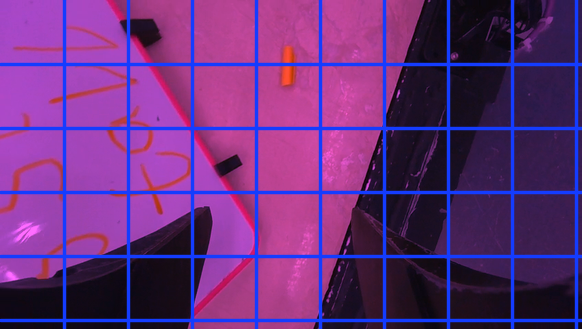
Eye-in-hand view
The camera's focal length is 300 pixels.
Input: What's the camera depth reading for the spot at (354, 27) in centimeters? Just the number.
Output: 33.2
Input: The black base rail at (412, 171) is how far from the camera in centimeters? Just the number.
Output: 35.2
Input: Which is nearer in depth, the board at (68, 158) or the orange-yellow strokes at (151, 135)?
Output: board
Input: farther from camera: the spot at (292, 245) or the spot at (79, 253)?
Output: spot at (292, 245)
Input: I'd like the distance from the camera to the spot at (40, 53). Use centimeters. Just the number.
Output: 22.0
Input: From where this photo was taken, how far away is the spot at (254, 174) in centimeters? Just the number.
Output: 32.5
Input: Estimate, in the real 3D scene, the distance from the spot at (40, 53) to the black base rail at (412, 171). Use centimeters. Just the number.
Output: 36.9
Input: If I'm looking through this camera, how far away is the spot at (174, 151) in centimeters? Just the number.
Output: 27.0
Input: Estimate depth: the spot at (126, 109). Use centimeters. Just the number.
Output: 25.1
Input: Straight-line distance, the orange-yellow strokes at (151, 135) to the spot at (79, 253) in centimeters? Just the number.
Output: 10.7
